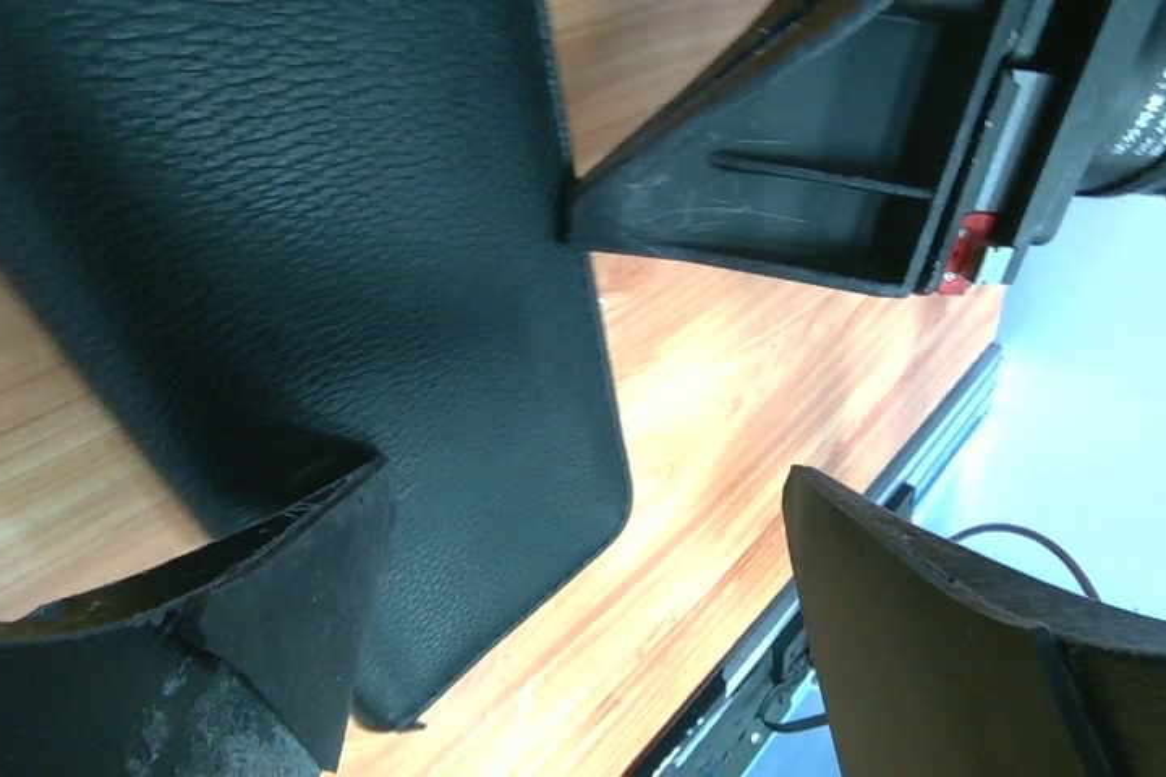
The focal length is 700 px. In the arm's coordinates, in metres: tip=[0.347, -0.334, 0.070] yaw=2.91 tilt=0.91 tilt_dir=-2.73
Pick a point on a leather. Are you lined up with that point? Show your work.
Leather: at (302, 242)
Spot straight below the gripper: (472, 418)
Gap right in the image ≈ -0.038 m
Gap up in the image ≈ 0.050 m
Image right, in the arm's axes = (cos(yaw), sin(yaw)) = (cos(2.91), sin(2.91)) = (-0.973, 0.230)
Image up, in the arm's axes = (-sin(yaw), cos(yaw)) = (-0.230, -0.973)
Move = gap right · image right + gap up · image up = -0.038 · (-0.973, 0.230) + 0.050 · (-0.230, -0.973) = (0.025, -0.057) m
New position = tip + move = (0.347, -0.334) + (0.025, -0.057) = (0.372, -0.391) m
Length of the move = √(0.025² + (-0.057)²) = 0.062 m
Lined up (within 0.02 m)? 0.062 ≥ 0.02, so no
